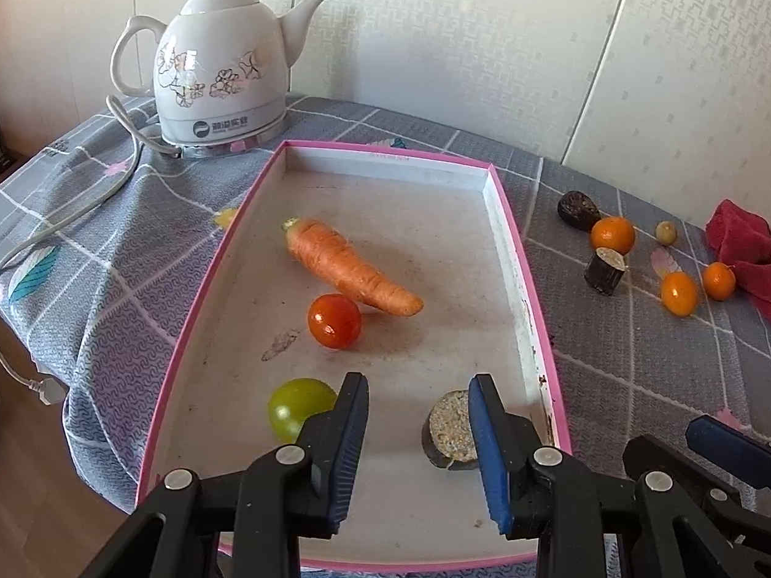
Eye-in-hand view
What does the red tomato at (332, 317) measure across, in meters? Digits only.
0.028
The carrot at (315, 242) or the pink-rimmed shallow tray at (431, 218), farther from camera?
pink-rimmed shallow tray
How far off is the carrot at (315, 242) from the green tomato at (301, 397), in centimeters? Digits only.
10.1
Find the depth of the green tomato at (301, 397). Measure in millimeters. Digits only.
149
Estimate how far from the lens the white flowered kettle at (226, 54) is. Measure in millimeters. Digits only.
263
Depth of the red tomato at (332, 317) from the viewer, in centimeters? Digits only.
18.9
